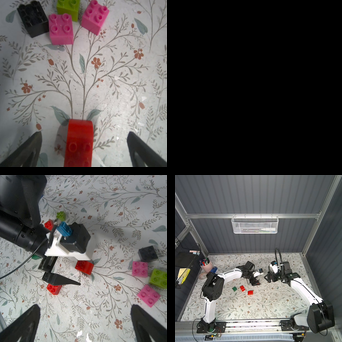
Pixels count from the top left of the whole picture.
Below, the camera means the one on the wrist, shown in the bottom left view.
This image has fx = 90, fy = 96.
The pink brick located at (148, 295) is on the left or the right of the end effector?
Right, as far as I can tell.
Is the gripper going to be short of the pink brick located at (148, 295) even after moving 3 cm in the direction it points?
yes
